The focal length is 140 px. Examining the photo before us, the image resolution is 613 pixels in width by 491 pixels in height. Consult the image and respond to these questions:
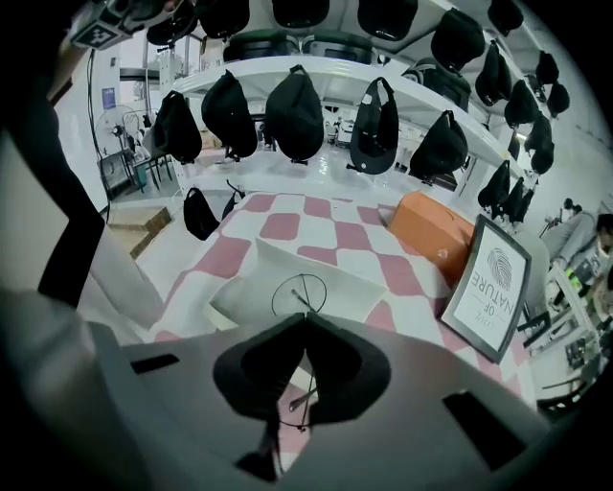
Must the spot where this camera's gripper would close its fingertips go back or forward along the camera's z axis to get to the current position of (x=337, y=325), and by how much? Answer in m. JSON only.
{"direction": "back", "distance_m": 0.022}

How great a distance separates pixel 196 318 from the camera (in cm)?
13.2

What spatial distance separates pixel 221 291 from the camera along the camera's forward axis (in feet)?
0.534

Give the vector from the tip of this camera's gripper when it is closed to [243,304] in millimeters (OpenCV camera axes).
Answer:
(-68, 20, 50)

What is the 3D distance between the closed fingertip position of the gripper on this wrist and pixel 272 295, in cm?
7.3

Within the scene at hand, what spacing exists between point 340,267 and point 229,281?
0.159 m

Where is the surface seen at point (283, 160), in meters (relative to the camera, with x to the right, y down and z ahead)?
(-0.115, -0.406, 0.647)

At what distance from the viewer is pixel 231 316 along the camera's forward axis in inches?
5.68

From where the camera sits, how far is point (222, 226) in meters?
0.258

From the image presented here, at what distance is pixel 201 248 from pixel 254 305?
139mm

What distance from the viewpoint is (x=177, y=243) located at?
1.104 metres

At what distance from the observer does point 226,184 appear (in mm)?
471

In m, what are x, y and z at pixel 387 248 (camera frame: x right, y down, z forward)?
(0.153, 0.011, 0.252)

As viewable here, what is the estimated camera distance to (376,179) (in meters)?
0.573

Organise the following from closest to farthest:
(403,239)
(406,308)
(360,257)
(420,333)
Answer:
(420,333)
(406,308)
(360,257)
(403,239)

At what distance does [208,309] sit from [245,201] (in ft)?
0.884

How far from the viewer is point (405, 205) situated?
0.246 m

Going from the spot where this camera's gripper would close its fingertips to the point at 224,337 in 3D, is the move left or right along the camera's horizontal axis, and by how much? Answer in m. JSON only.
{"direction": "left", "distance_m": 0.038}

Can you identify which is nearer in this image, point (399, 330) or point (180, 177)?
point (399, 330)

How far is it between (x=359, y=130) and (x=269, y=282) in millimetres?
432

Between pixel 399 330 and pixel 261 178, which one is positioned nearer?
pixel 399 330

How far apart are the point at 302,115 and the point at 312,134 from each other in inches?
2.69

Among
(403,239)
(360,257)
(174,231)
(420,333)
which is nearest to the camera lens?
(420,333)

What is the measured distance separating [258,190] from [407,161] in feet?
11.335

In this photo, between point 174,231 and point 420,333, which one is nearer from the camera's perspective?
point 420,333

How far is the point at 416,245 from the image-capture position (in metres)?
0.250

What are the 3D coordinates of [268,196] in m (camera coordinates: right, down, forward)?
(-0.100, -0.124, 0.363)
